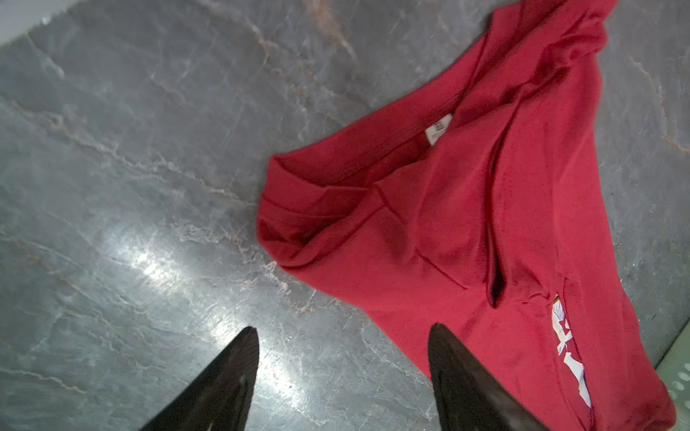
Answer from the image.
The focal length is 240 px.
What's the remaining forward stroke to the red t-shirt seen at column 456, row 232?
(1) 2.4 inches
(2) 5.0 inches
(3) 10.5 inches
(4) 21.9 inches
1
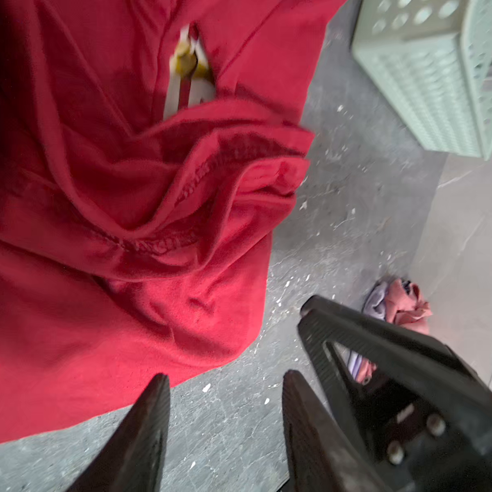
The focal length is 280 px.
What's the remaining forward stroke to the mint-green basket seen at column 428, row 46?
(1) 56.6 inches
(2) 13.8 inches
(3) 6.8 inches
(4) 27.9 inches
3
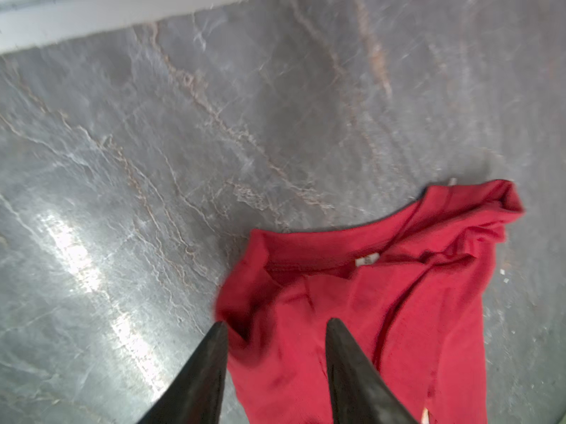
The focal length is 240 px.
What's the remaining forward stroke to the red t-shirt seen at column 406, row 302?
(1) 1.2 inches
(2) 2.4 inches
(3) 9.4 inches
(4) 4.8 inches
2
